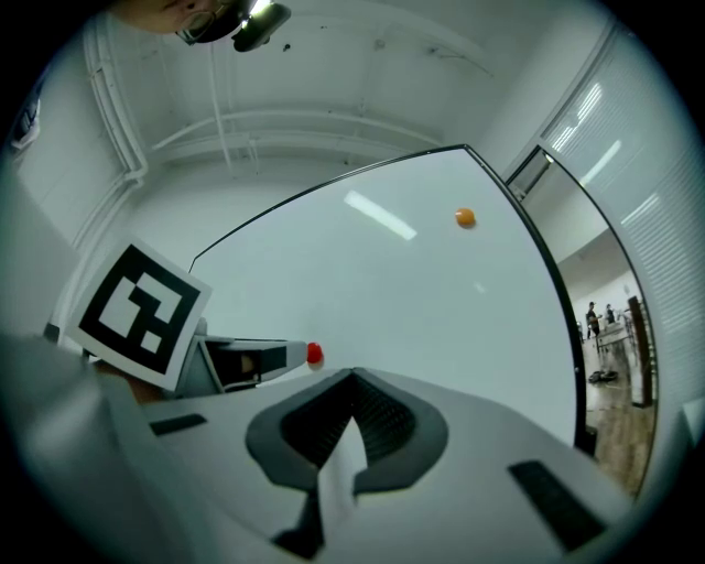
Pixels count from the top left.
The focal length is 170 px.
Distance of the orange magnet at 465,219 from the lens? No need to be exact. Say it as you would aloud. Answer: nine inches
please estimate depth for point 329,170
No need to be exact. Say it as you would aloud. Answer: seventy inches
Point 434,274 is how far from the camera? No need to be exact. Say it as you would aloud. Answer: eight inches
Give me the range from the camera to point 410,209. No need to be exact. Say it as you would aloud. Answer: eleven inches
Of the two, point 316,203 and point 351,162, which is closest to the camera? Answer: point 316,203
